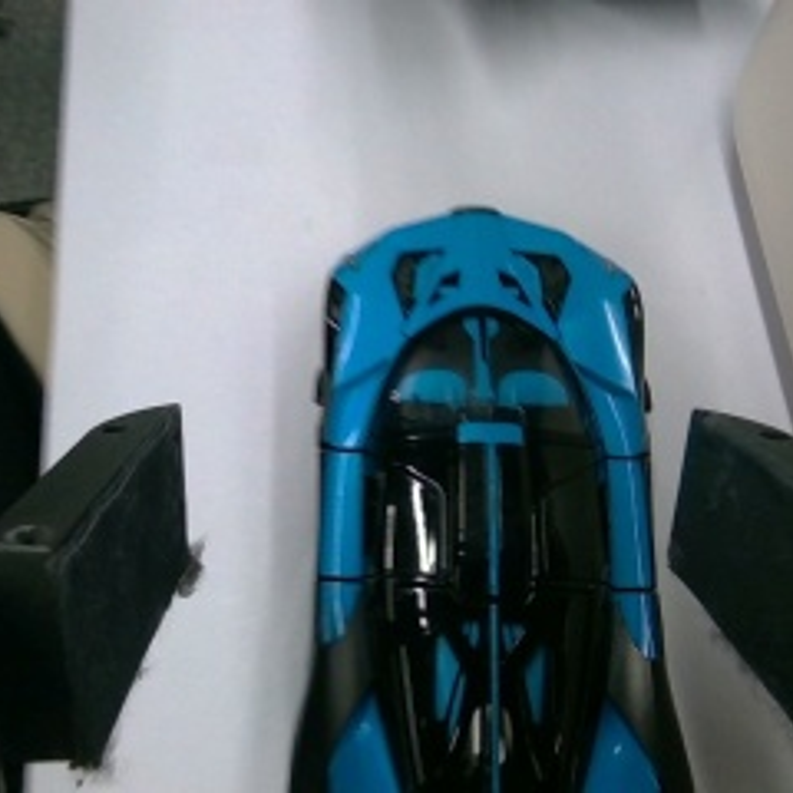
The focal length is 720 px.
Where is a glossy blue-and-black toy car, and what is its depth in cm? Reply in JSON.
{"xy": [487, 510], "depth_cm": 12.7}
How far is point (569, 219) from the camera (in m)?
0.184
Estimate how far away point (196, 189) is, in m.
0.194
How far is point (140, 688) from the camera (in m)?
0.150
